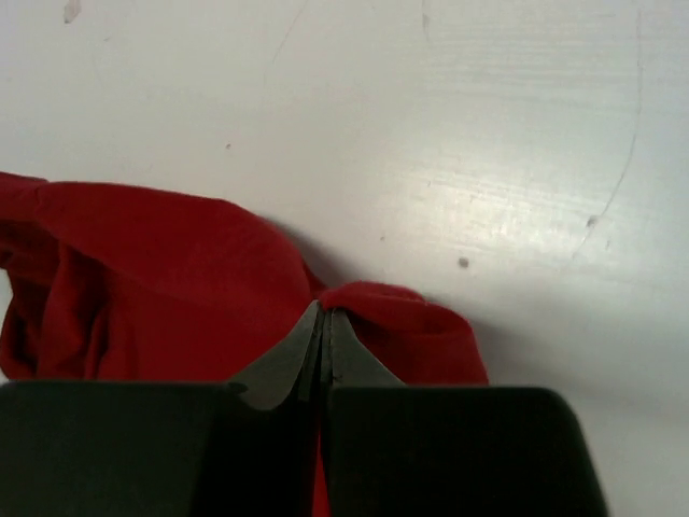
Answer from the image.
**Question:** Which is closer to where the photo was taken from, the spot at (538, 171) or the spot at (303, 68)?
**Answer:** The spot at (538, 171)

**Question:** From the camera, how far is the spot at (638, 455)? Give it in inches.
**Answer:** Roughly 8.7 in

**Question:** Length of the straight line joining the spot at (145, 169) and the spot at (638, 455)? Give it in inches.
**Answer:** Roughly 16.3 in

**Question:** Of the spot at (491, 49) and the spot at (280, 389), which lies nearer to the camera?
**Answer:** The spot at (280, 389)

